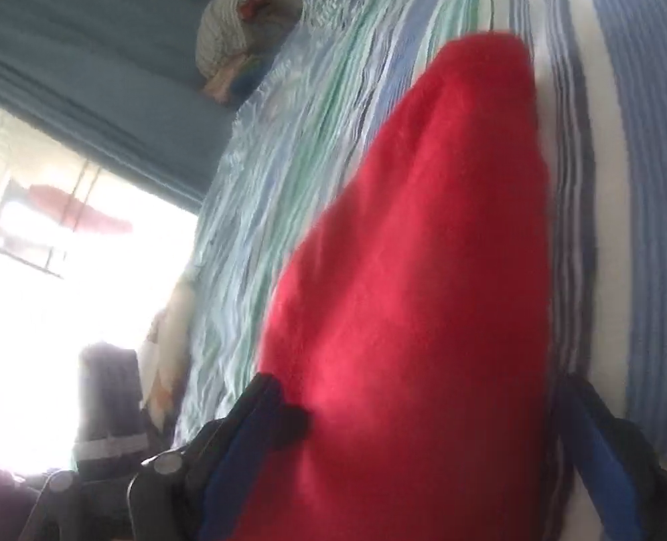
Prompt: what is distance of the spot at pixel (509, 41) to the camera
1: 80 mm
2: 42 mm
3: 155 mm
4: 22 mm
Response: 3

Prompt: I'm trying to tell which is farther from the camera, the spot at pixel (558, 80) or the spot at pixel (643, 94).
1: the spot at pixel (643, 94)
2: the spot at pixel (558, 80)
Response: 2

Prompt: Where along the depth axis is the spot at pixel (434, 469), counting from the camera?
1: 100 mm
2: 197 mm
Response: 1

